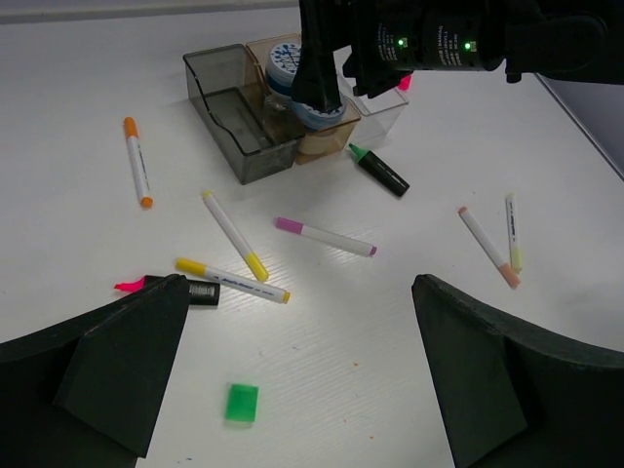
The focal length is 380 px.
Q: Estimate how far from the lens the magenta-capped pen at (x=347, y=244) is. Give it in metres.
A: About 0.454 m
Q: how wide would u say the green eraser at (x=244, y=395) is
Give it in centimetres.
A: About 2.8 cm
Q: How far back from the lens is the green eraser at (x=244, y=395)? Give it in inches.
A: About 13.9 in
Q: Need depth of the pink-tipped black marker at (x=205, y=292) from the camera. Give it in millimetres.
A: About 380 mm
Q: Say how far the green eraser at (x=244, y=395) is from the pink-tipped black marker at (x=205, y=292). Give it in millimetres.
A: About 105 mm
